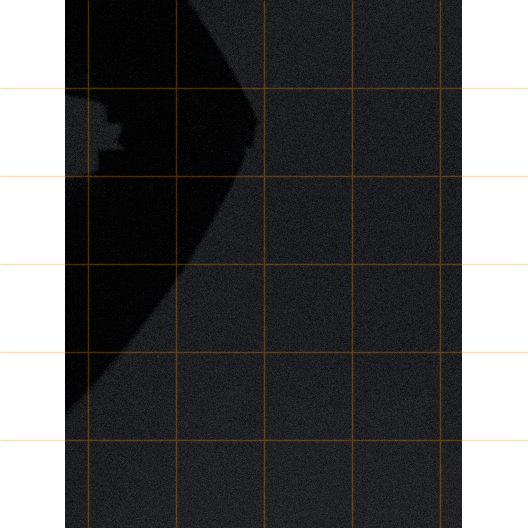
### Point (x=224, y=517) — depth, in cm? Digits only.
17.7

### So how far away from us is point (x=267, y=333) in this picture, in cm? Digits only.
17.3

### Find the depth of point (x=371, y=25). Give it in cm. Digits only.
16.7

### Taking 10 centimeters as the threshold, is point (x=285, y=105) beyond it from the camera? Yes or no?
yes

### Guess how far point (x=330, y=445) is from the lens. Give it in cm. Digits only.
18.0

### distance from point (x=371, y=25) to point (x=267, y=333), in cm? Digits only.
6.0

